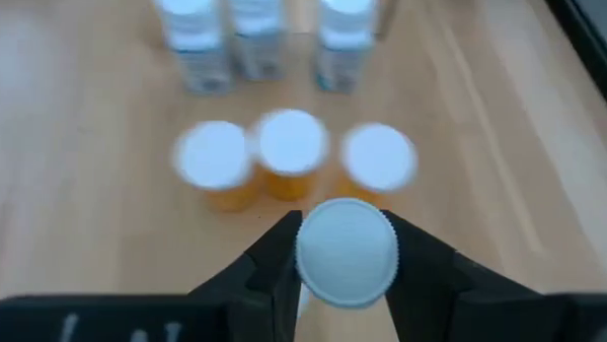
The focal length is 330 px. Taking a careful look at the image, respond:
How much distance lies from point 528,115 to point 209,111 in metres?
0.34

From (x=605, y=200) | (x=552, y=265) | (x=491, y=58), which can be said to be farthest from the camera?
(x=491, y=58)

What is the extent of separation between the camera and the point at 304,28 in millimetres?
400

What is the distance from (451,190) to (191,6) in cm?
27.2

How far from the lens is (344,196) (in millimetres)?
258

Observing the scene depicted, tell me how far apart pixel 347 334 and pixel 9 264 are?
0.28 metres

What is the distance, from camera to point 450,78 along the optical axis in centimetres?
37.7

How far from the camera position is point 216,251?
0.795 feet

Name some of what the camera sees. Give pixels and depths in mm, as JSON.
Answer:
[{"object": "white cap", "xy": [347, 252], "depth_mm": 83}]

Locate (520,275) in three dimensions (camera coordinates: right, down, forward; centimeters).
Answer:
(19.3, 9.3, 28.8)

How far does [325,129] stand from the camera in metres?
0.29

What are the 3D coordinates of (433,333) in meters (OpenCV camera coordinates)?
(0.027, 0.034, 0.068)

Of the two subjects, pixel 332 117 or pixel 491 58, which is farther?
pixel 491 58

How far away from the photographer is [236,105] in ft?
0.97

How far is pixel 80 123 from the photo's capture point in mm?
334

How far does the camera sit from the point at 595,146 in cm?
34.8

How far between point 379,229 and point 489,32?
432 mm

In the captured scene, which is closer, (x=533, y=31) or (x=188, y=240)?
(x=188, y=240)
